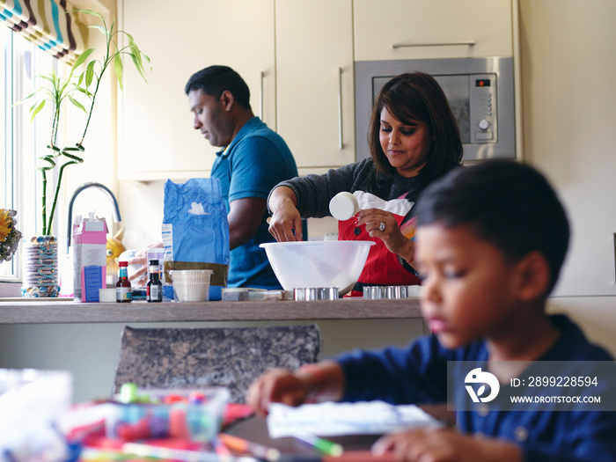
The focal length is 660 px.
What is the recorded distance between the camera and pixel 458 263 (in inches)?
24.8

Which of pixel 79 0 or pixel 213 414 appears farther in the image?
pixel 79 0

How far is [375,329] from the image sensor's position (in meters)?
1.17

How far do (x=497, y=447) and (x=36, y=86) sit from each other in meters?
2.70

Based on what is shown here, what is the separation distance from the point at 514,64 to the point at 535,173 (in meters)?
2.30

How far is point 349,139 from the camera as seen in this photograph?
2803 mm

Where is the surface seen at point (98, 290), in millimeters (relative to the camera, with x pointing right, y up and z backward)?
(-397, -113, -1244)

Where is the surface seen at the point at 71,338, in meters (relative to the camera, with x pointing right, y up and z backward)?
(-0.45, -0.20, -1.24)

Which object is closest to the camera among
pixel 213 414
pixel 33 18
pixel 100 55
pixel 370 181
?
pixel 213 414

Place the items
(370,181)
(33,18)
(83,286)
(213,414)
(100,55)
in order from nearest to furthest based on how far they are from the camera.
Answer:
(213,414), (83,286), (370,181), (33,18), (100,55)

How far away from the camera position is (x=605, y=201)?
2.81 meters

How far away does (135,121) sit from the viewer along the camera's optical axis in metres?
2.91

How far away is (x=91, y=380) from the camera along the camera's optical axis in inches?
48.1

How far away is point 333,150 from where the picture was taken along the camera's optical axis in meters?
2.80

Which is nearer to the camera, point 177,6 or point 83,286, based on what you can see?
point 83,286

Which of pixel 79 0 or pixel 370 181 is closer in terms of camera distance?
pixel 370 181

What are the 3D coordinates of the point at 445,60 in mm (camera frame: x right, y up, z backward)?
(580, 719, -2768)

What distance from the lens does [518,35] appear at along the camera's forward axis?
279 cm

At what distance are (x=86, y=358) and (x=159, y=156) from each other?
1773 mm

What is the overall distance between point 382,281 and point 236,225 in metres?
0.43

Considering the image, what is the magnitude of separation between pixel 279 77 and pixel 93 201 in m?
1.02

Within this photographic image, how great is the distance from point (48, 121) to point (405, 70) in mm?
1564

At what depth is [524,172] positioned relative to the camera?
656 mm
